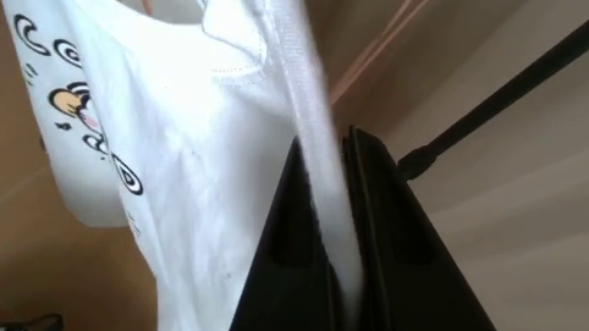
<question>What's the z-distance of the spot at (420, 123) from the camera?
(1) 17 cm
(2) 37 cm
(3) 8 cm
(4) 81 cm</question>
<answer>4</answer>
<question>At what distance from the camera does the spot at (506, 160) appear?
(1) 73 cm
(2) 52 cm</question>
<answer>1</answer>
<question>How far into the scene is the spot at (475, 225), counting from the camera?
(1) 90 cm
(2) 140 cm</question>
<answer>1</answer>
<question>how far away is the spot at (354, 39) from the camera in this shot
(1) 79 cm
(2) 48 cm</question>
<answer>1</answer>
<question>Give me the depth of the spot at (11, 320).
(1) 99 cm
(2) 217 cm</question>
<answer>1</answer>
<question>Is distance camera to the spot at (50, 255) smaller than 260 cm?
(1) Yes
(2) No</question>
<answer>1</answer>
